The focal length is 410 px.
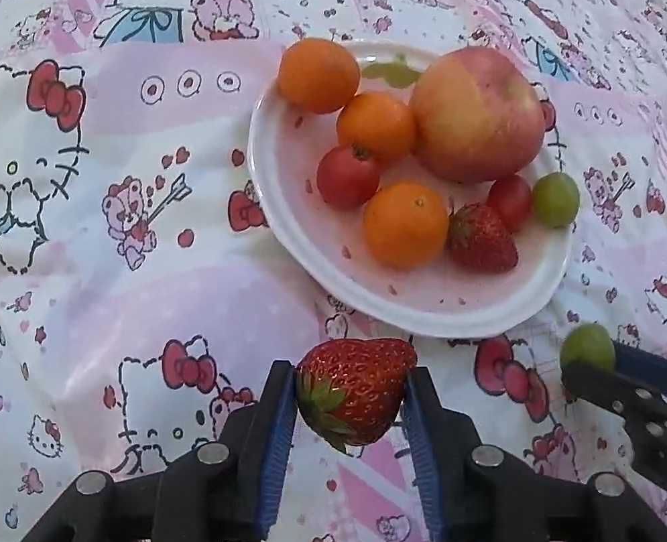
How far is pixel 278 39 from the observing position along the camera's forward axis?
229 millimetres

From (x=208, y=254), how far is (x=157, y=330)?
4.4 centimetres

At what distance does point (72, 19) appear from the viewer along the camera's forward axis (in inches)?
7.47

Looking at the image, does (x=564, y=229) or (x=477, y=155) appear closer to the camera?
(x=477, y=155)

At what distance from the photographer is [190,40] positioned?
211mm

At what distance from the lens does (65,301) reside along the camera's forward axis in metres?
0.156

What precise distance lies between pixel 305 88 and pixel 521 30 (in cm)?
23.8

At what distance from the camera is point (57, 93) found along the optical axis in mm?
178

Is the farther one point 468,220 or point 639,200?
point 639,200

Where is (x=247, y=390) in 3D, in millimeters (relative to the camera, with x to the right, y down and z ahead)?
(-36, 50, 167)

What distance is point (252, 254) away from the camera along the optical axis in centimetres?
18.7

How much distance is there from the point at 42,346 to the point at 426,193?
0.192 m

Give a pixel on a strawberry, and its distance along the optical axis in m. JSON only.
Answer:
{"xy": [482, 239], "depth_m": 0.203}

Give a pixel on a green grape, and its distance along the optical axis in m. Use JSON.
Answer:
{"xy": [556, 199], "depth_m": 0.212}

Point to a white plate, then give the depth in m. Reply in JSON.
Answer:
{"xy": [293, 237], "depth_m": 0.182}

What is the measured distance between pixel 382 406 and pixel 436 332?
0.081 m

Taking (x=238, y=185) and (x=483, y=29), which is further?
(x=483, y=29)

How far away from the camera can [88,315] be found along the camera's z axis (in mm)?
159

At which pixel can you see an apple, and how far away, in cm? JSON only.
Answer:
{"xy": [477, 113], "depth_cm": 18.7}

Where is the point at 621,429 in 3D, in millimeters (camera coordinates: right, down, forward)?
(178, 99, 197)

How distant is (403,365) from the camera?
0.114 m
